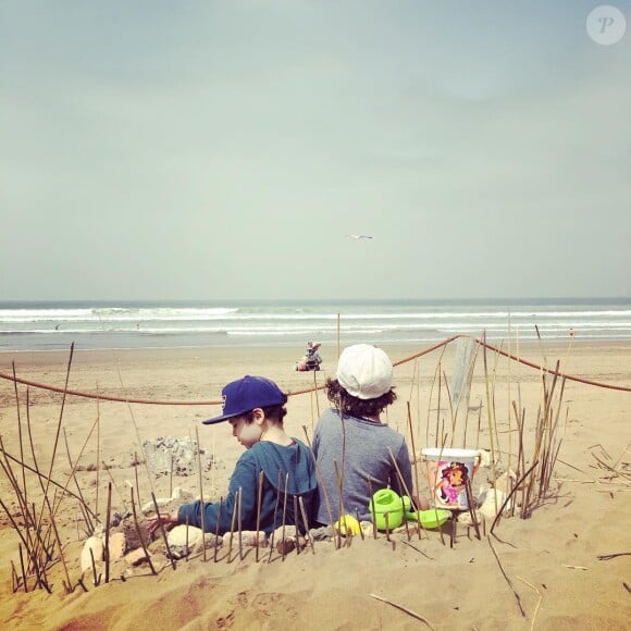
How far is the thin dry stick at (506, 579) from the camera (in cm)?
181.9
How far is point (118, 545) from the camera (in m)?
2.183
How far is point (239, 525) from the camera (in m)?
1.999
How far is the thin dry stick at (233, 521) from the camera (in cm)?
207.6
